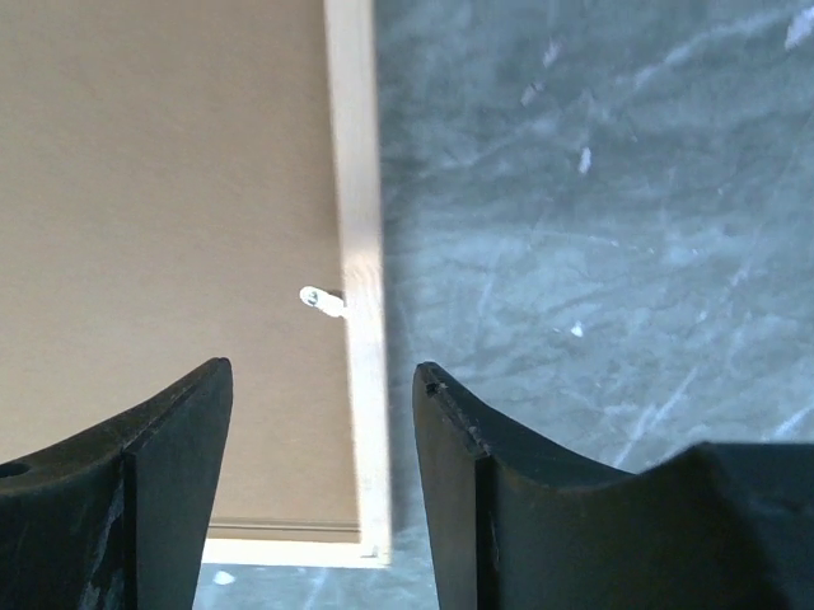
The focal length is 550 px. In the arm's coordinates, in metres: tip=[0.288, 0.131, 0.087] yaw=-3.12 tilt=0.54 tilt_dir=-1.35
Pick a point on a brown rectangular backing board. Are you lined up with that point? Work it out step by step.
Brown rectangular backing board: at (65, 202)
Going straight down, the gripper lands at: (350, 291)
Offset right in the image: about -0.115 m
Offset up in the image: about 0.032 m
Image right, in the arm's axes = (cos(yaw), sin(yaw)) = (cos(-3.12), sin(-3.12)) = (-1.000, -0.022)
Image up, in the arm's axes = (-sin(yaw), cos(yaw)) = (0.022, -1.000)
Move = offset right * image right + offset up * image up = -0.115 * (-1.000, -0.022) + 0.032 * (0.022, -1.000) = (0.116, -0.029) m
New position = tip + move = (0.288, 0.131) + (0.116, -0.029) = (0.404, 0.102) m
Length of the move = sqrt(0.116^2 + (-0.029)^2) = 0.120 m
Lined up (within 0.02 m)? 0.120 >= 0.02, so no
